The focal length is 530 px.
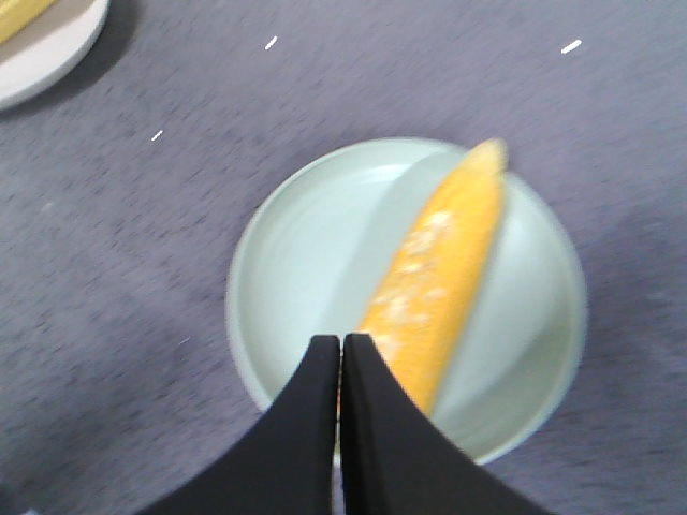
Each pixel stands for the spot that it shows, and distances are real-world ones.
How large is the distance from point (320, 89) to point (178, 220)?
0.143 meters

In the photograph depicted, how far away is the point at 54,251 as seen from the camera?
0.325 m

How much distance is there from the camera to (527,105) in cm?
39.4

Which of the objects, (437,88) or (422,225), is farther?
(437,88)

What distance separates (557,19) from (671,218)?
0.620 feet

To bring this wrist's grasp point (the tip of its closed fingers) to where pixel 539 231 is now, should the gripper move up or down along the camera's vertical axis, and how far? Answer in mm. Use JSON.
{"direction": "up", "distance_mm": 35}

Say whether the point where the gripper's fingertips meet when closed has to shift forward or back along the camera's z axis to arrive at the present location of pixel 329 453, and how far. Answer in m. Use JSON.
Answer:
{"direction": "back", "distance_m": 0.048}

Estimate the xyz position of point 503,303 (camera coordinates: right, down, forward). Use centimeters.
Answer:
(9.5, 3.8, 31.3)

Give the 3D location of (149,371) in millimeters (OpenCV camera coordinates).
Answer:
(-107, 73, 295)

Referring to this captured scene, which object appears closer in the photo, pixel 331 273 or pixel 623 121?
pixel 331 273

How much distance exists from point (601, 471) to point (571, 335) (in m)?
0.073

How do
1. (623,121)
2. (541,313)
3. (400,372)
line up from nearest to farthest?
(400,372) → (541,313) → (623,121)

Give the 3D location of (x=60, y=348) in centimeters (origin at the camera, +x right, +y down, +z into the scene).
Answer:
(-15.8, 6.1, 29.9)

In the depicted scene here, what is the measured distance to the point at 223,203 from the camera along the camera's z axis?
0.345 metres

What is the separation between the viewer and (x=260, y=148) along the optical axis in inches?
14.40

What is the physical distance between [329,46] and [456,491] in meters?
0.394

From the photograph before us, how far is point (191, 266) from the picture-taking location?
32.3 cm

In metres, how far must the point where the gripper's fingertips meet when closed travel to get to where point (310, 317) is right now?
0.187

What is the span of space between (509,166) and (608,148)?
0.075 m

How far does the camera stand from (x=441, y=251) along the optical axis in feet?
0.907

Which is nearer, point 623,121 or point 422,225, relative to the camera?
point 422,225

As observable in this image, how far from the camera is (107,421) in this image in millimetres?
283

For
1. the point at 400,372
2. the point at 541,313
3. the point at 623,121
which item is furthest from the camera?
the point at 623,121

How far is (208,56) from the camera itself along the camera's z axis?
0.402 m

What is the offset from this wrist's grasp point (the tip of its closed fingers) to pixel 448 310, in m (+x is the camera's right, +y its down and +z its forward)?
(0.052, 0.005, 0.143)

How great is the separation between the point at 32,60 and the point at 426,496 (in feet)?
1.397

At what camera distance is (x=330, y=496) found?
6.1 centimetres
